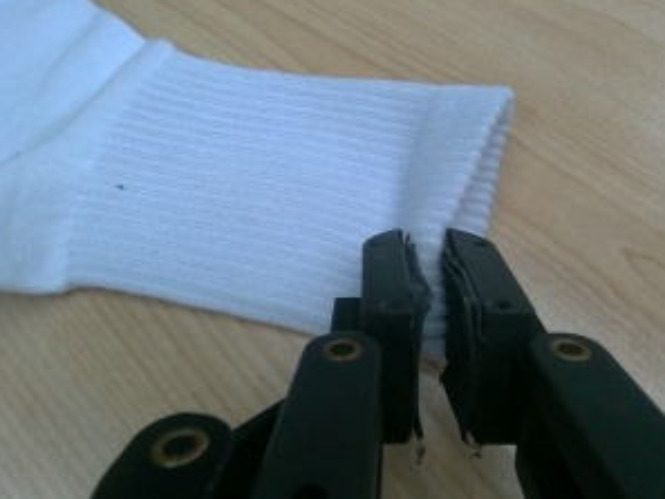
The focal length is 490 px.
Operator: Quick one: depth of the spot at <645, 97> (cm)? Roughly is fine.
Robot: 12 cm.
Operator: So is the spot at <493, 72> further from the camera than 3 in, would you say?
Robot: Yes.
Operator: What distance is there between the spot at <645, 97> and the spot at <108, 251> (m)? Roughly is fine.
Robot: 0.15 m.
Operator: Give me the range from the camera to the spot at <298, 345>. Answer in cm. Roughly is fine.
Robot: 11 cm.
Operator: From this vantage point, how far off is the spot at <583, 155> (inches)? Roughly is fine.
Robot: 5 in.
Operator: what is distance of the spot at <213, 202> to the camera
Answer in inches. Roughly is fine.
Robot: 5 in.
